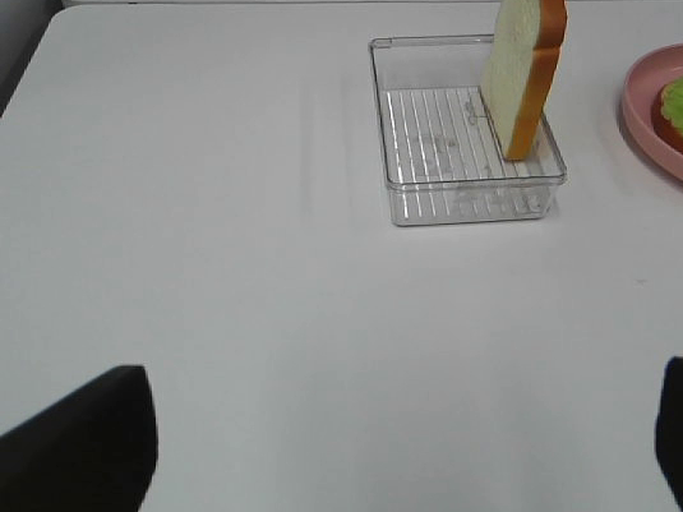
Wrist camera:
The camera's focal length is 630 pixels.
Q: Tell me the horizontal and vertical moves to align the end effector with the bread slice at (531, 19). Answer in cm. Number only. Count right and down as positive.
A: (9.6, -5.9)
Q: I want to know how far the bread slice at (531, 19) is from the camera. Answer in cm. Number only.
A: 45.8
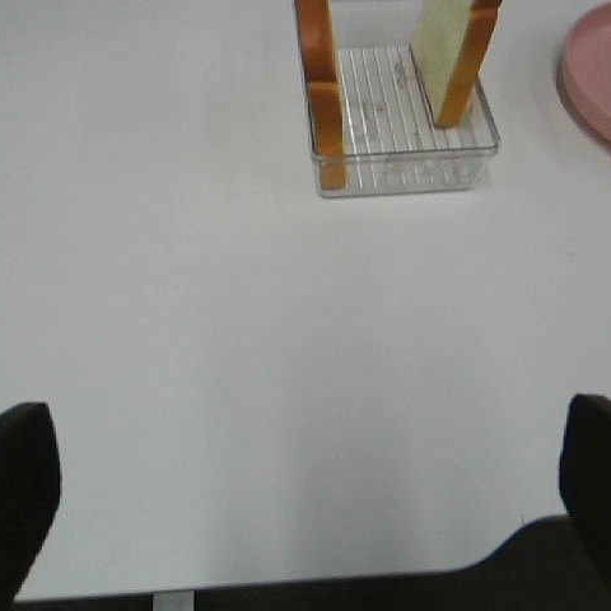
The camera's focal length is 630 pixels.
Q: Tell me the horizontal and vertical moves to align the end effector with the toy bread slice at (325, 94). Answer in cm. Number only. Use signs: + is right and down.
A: (1.5, -3.9)
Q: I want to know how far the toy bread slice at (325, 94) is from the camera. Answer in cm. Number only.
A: 40.3
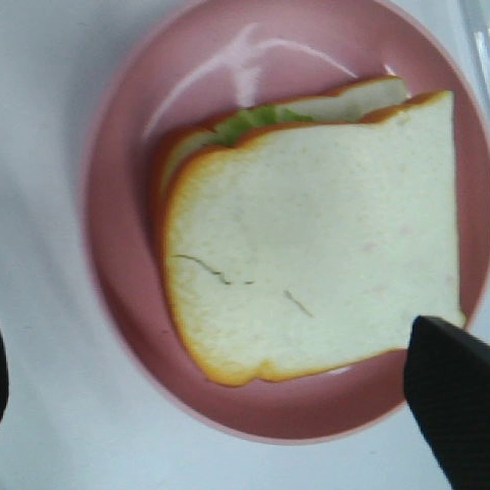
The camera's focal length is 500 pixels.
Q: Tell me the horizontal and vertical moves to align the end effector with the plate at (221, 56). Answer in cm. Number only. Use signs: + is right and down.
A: (0.9, -6.1)
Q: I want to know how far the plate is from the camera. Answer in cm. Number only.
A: 23.4
